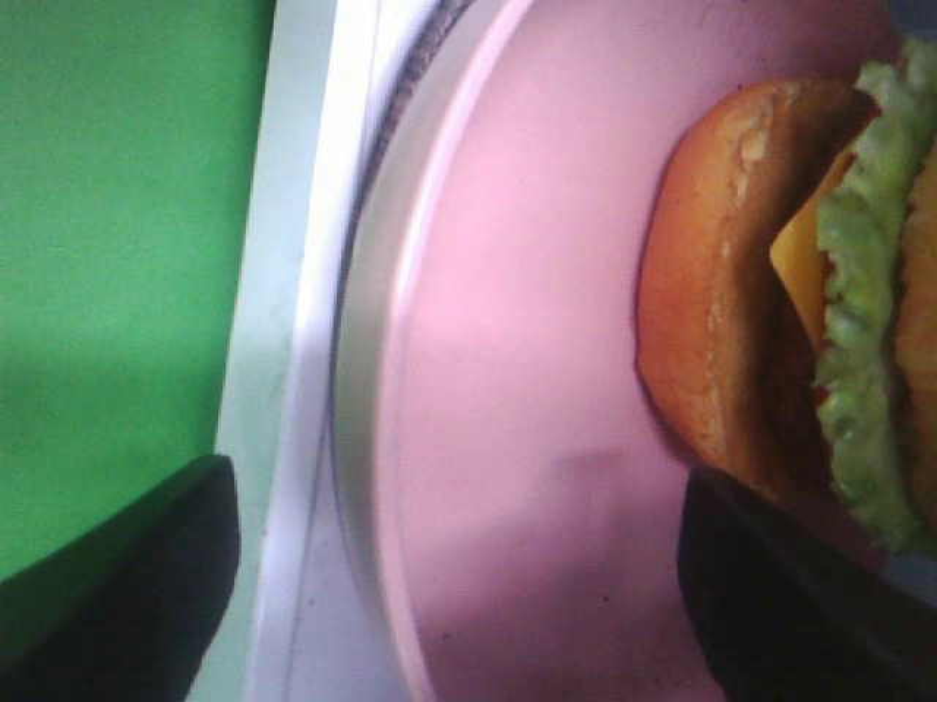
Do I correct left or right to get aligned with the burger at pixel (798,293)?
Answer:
right
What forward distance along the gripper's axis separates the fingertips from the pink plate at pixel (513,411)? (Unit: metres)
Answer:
0.026
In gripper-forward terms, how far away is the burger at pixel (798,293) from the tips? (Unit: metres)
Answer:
0.019
